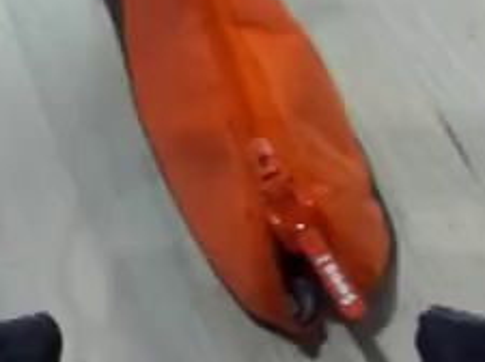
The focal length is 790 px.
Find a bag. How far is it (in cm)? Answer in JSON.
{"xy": [236, 98], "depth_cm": 31.0}
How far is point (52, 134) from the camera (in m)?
0.426
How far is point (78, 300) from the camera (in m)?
0.394
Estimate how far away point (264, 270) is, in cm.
30.7
